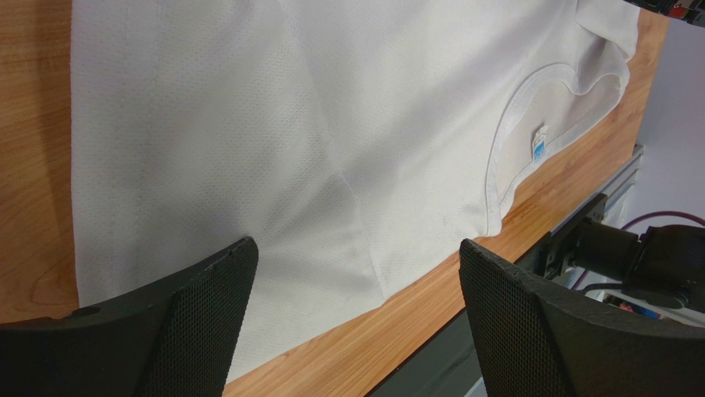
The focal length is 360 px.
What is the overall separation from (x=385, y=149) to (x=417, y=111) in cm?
3.0

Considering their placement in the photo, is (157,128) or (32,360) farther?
(157,128)

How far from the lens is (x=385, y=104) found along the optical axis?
179 millimetres

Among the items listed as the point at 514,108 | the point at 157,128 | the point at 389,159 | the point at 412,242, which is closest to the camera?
the point at 157,128

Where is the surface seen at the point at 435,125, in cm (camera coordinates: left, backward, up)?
(-4.7, -21.2, 4.5)

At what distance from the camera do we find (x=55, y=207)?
0.342 ft

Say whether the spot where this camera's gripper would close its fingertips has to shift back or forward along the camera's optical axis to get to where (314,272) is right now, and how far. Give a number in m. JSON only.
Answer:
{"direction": "forward", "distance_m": 0.030}

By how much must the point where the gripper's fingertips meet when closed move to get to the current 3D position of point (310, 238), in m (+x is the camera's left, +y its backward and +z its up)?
(0.022, -0.022, 0.002)

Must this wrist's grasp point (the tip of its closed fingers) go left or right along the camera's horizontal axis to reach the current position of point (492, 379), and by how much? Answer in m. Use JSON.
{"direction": "right", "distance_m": 0.043}

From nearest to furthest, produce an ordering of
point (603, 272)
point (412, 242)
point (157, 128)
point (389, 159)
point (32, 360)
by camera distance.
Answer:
point (32, 360) → point (157, 128) → point (389, 159) → point (412, 242) → point (603, 272)

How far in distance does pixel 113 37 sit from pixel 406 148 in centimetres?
13.9

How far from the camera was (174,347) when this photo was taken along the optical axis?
0.084 meters

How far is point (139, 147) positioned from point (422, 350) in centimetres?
25.1

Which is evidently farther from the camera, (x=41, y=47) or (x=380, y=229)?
(x=380, y=229)

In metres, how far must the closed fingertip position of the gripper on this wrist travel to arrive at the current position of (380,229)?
0.058

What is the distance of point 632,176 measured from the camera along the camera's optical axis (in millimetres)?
643

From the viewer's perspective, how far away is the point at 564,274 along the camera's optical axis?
1.561ft

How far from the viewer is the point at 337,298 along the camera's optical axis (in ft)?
0.644

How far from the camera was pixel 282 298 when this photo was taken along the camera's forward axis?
17.0 centimetres

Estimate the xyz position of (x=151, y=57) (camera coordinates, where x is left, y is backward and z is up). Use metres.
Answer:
(0.062, -0.107, 0.043)

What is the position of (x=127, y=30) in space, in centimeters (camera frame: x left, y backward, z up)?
(6.5, -10.0, 4.9)

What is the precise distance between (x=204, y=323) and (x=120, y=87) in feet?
0.240

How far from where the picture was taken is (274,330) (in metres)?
0.171

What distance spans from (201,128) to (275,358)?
0.121 metres

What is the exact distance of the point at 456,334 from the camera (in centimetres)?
31.8

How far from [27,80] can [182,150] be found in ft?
0.136
